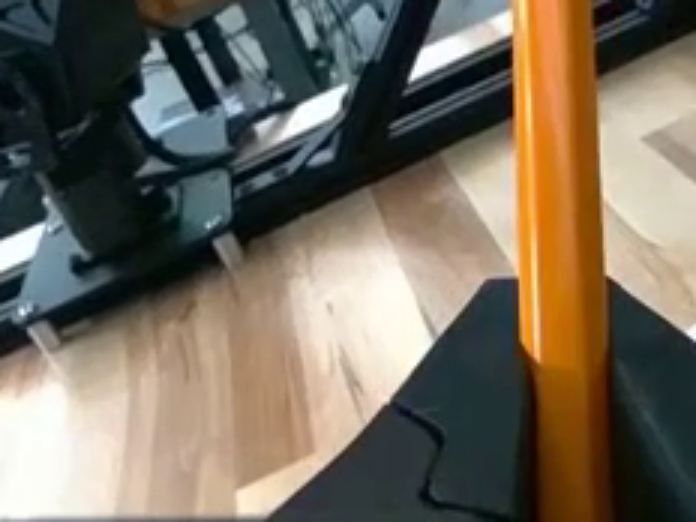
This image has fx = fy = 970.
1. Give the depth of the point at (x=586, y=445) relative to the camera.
Somewhere near 3.1 in.
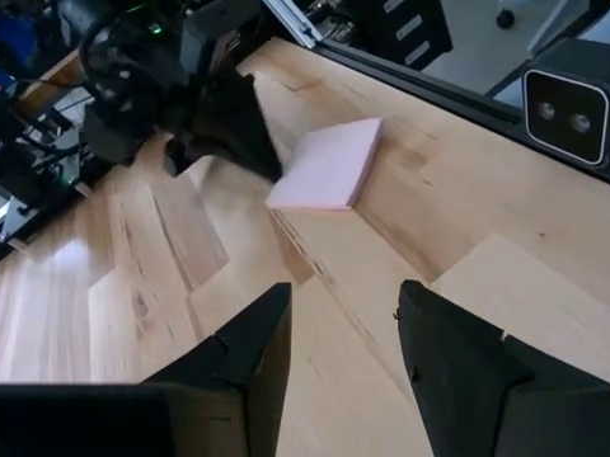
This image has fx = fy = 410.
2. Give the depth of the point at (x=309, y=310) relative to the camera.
Somewhere near 9.6 in.
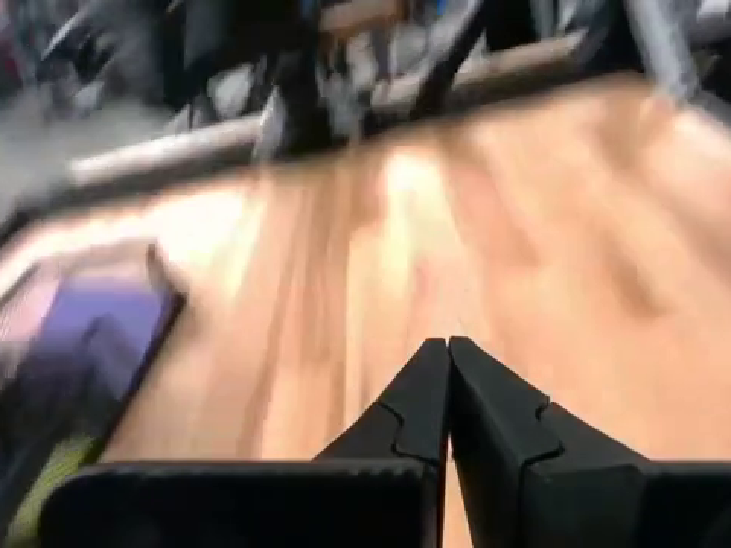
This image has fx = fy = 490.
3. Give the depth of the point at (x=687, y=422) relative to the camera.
Somewhere near 8.1 in.
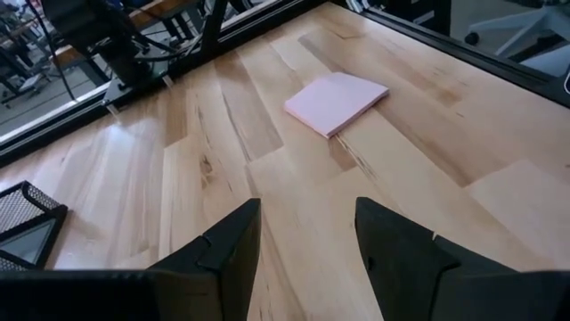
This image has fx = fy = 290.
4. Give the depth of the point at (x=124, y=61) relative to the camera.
Somewhere near 19.1 in.
